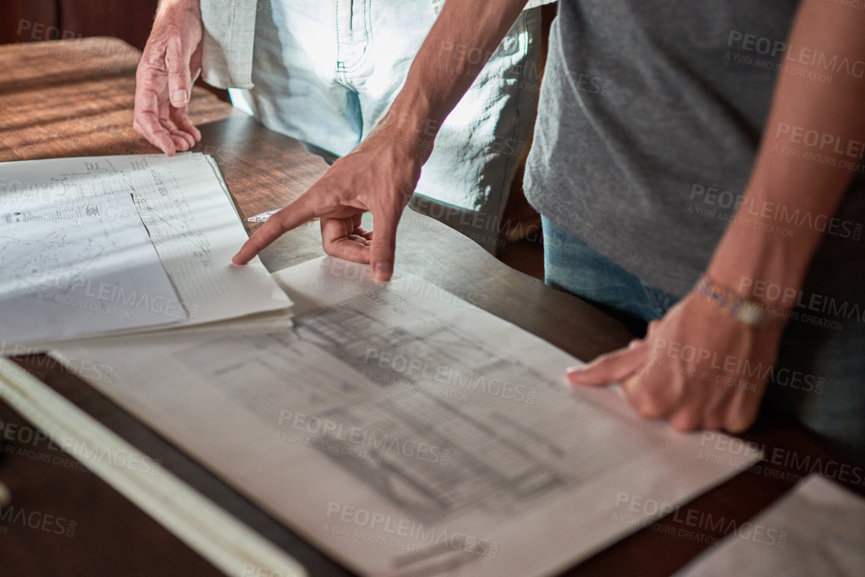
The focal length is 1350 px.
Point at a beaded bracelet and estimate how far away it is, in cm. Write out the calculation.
Position in the image: (739, 304)
Edge pixels: (695, 286), (782, 323)
Size in pixels = √((782 − 695)² + (323 − 286)²) = 95 px
Actual size ≈ 6.1 cm
Depth = focal length × actual size / size in pixels = 1350 × 6.1 / 95 = 86.7 cm
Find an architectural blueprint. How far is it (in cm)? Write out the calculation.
Position in the image: (411, 436)
Edge pixels: (62, 348), (725, 478)
Size in pixels = √((725 − 62)² + (478 − 348)²) = 676 px
Actual size ≈ 42.2 cm
Depth = focal length × actual size / size in pixels = 1350 × 42.2 / 676 = 84.3 cm
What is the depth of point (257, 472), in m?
0.801
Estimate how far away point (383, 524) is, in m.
0.769
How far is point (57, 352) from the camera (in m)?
0.908
